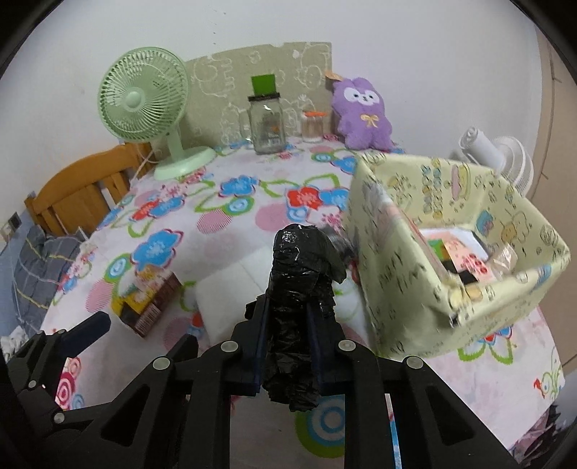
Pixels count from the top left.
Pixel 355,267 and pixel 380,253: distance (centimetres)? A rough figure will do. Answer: 8
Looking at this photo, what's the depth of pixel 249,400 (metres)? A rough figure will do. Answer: 0.13
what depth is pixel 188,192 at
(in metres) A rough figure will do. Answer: 0.38
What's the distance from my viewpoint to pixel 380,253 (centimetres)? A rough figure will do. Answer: 13
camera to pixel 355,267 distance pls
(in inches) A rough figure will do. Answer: 8
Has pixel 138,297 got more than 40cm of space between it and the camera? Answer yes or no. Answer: No.
